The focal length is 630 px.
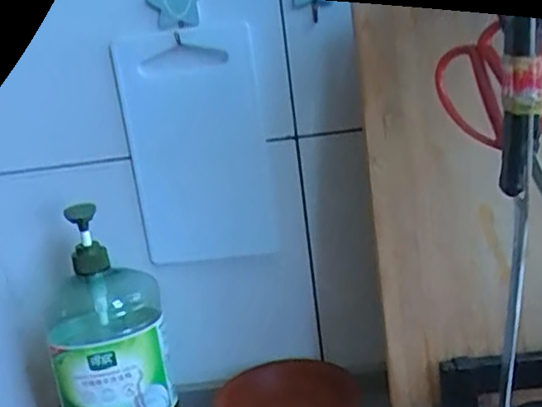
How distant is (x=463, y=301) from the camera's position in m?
0.585

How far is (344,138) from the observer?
63.5 cm

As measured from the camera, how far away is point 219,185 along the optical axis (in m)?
0.703

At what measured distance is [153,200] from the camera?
714 mm

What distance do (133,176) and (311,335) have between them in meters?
0.273

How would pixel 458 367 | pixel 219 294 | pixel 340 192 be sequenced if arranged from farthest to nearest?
pixel 219 294
pixel 340 192
pixel 458 367

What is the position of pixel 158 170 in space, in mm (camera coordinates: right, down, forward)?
(-126, -37, 706)

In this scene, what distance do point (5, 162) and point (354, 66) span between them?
15.90 inches

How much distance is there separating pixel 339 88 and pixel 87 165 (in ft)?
0.961

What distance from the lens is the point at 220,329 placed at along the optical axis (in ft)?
2.360

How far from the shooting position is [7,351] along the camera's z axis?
0.747 meters

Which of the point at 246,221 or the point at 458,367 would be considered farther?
the point at 246,221

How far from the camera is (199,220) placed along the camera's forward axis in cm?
71.2

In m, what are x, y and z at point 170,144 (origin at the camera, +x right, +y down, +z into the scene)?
(-0.111, -0.065, 0.697)

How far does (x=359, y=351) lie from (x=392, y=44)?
319mm

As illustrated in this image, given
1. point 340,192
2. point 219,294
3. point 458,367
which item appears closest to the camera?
point 458,367

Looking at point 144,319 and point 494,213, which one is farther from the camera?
point 144,319

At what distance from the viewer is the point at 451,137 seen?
0.539 meters

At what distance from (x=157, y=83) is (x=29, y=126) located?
15.5 centimetres

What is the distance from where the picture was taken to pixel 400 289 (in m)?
0.608

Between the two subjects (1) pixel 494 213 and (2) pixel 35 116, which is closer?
(1) pixel 494 213

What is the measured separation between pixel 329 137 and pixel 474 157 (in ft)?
0.571

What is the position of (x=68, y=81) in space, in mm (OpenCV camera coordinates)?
(-221, -133, 689)
